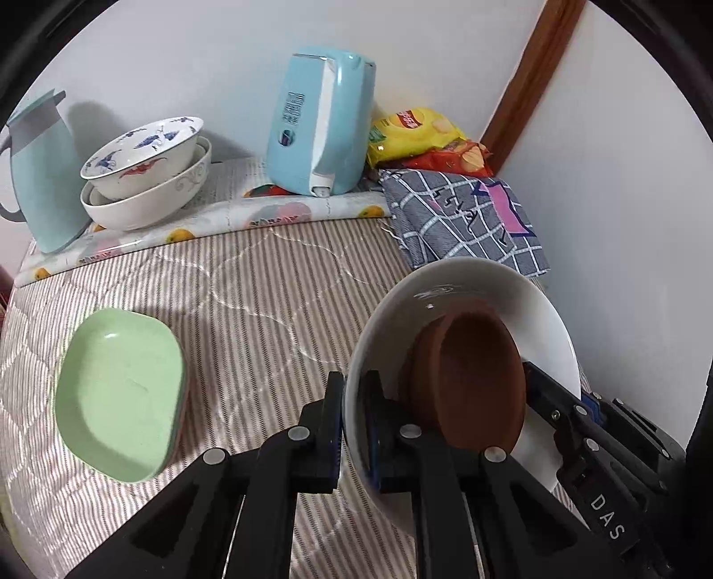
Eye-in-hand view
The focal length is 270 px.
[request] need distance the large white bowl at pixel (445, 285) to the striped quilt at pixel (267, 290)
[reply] 20.6 centimetres
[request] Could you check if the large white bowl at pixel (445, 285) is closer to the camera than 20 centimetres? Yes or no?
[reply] yes
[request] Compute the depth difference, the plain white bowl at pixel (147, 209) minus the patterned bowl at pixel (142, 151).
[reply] -4.7 centimetres
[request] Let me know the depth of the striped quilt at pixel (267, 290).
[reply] 27.6 centimetres
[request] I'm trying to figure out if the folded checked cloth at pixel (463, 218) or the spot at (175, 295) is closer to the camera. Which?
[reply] the spot at (175, 295)
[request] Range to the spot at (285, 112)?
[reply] 26.7 centimetres
